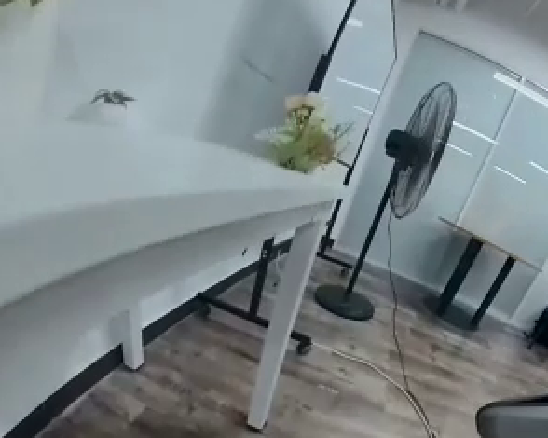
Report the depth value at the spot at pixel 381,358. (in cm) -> Its depth is about 121.7 centimetres.
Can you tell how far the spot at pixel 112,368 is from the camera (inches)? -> Somewhere near 34.5 inches.
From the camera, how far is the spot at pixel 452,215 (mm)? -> Around 2511 millimetres.
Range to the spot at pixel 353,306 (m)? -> The depth is 1.665 metres.
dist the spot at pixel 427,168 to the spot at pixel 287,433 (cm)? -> ~148.0 centimetres
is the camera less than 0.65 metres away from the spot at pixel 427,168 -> No
